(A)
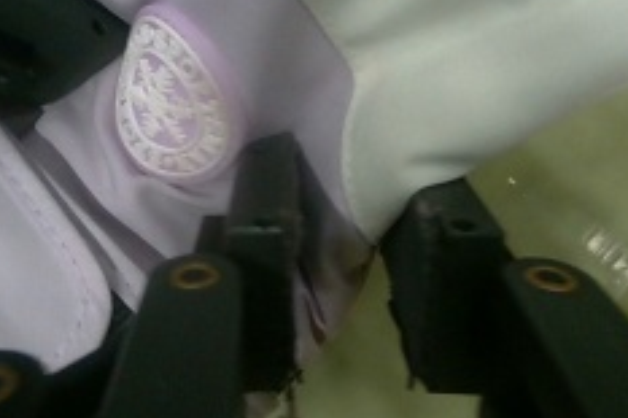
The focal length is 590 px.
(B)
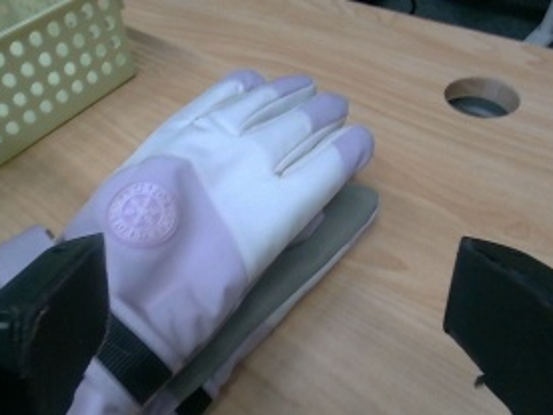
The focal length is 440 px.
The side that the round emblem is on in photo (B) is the left.
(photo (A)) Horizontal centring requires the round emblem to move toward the right.
